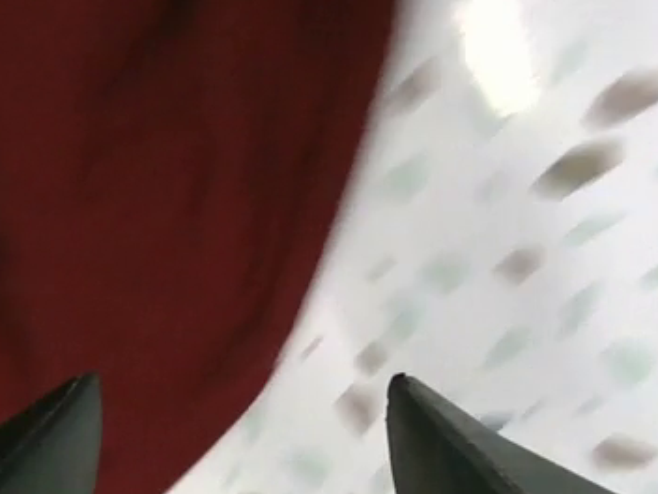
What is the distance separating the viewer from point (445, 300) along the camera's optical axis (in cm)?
24.4

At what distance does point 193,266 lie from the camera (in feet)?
0.76

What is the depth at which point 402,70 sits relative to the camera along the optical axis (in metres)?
0.21

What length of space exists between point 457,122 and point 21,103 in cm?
12.6

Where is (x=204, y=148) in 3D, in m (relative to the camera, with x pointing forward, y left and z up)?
(0.216, 0.037, 0.029)

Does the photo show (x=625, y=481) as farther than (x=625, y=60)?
Yes

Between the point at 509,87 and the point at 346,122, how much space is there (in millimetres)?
45

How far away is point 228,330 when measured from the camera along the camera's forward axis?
24.1cm

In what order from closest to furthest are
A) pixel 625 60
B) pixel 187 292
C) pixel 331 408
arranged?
pixel 625 60 < pixel 187 292 < pixel 331 408

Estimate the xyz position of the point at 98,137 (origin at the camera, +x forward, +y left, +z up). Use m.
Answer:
(0.215, 0.069, 0.032)

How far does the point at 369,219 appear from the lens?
0.23 metres

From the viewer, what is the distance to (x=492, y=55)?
0.684 ft

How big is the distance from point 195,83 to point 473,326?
119mm

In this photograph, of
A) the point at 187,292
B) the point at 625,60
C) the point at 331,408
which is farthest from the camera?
the point at 331,408

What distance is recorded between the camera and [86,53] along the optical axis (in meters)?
0.20

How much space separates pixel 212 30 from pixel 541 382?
0.16 metres

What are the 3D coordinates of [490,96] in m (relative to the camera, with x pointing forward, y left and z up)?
(0.214, -0.044, 0.041)

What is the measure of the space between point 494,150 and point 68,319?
0.479 feet

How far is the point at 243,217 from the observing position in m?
0.22

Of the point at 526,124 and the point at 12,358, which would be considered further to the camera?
the point at 12,358

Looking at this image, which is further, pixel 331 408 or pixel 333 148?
pixel 331 408

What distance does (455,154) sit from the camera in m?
0.22

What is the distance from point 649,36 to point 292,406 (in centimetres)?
16.0
